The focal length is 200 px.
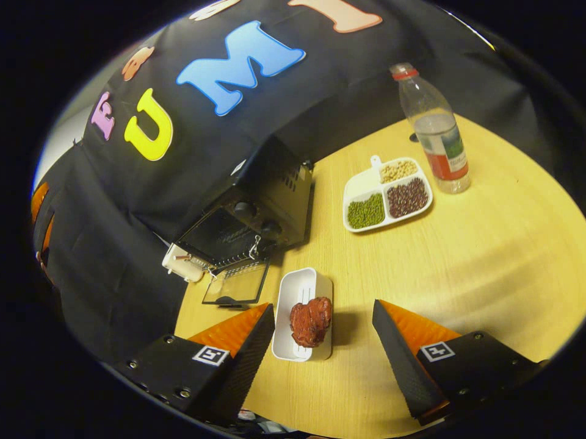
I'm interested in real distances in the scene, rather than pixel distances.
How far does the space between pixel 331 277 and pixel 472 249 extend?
8.53 inches

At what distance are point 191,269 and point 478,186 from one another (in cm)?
91.2

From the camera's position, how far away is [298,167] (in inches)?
18.98

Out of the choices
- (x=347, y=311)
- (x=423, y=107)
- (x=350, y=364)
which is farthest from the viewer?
(x=347, y=311)

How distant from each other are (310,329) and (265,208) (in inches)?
9.04

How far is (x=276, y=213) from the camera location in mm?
346

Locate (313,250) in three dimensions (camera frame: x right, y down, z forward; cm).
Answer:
(3.8, 6.8, 36.6)

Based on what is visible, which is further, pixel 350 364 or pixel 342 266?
pixel 342 266

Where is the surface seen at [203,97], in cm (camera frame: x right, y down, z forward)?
(-29.9, -43.1, 45.3)

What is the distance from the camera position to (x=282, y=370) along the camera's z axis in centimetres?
22.9

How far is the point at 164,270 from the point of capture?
923 millimetres

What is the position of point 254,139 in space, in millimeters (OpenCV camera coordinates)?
(-125, -280, 554)

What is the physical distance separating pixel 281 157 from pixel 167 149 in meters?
0.513

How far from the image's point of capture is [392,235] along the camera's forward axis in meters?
0.263

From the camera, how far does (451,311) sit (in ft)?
0.454

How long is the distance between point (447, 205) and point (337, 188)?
0.250 m

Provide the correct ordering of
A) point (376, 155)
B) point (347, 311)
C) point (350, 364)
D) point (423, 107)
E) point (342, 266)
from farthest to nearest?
point (376, 155) → point (342, 266) → point (347, 311) → point (350, 364) → point (423, 107)

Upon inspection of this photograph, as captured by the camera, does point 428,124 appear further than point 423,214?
No

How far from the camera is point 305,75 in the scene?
38.4cm

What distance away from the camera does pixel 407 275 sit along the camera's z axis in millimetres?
208

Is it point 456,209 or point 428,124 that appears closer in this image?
point 428,124

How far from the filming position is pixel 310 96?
1.407 ft

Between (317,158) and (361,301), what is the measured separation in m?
0.487
